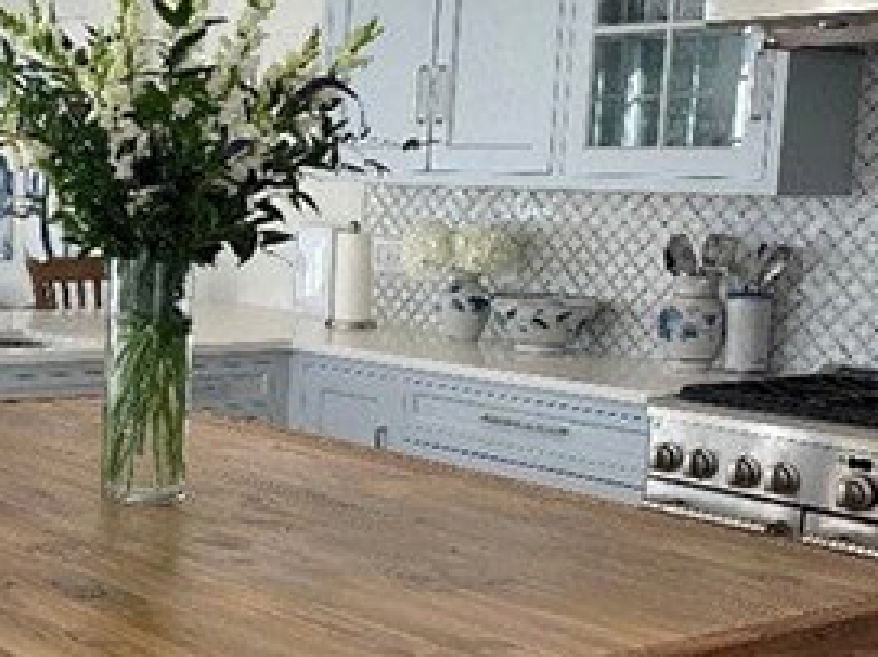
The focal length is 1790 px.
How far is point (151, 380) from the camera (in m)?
2.295
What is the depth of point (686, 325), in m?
4.477
